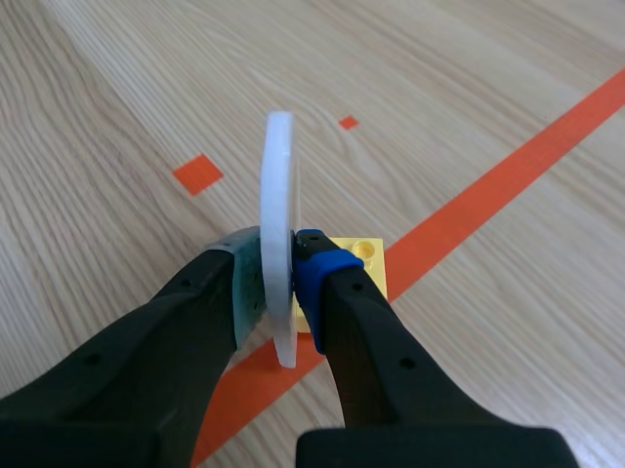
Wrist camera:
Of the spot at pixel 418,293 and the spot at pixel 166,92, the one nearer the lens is the spot at pixel 418,293.
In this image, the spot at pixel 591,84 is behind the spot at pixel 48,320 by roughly 0.12 m.
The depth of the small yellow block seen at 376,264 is 0.15 m.
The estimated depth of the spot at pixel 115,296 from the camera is 0.16 m.
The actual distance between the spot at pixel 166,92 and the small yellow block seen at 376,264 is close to 0.17 m.
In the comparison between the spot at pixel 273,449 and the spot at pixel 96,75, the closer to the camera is the spot at pixel 273,449.
